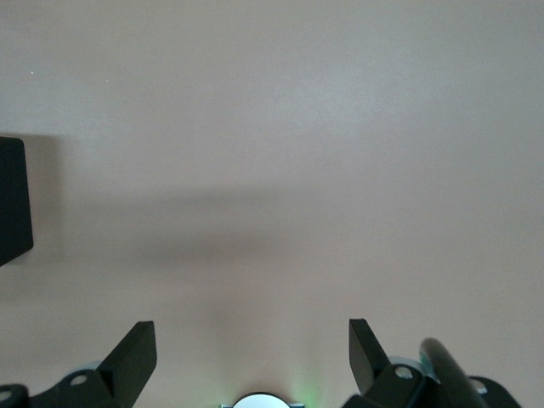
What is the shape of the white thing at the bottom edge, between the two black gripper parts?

A rounded dome

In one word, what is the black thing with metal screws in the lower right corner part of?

Gripper

Looking at this photo, what's the depth of point (x=271, y=79)?

~59.2 cm

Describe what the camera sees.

The view is mostly a plain, pale grey-beige surface with soft shadows and faint reflections. A black object is partly in view at the left edge. Black gripper parts reach in from the bottom corners, with a rounded white shape between them at the bottom edge.

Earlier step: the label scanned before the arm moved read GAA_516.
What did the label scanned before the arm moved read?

GAA_516

